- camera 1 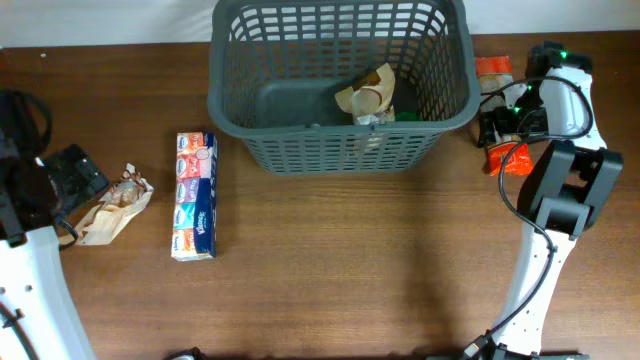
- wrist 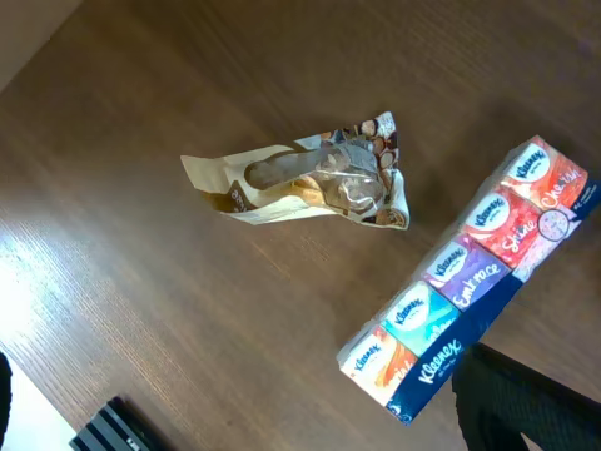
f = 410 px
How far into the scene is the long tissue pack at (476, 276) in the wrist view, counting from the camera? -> about 34.2 cm
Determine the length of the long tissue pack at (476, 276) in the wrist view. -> about 26.2 cm
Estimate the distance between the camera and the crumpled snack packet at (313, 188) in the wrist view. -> about 37.9 cm
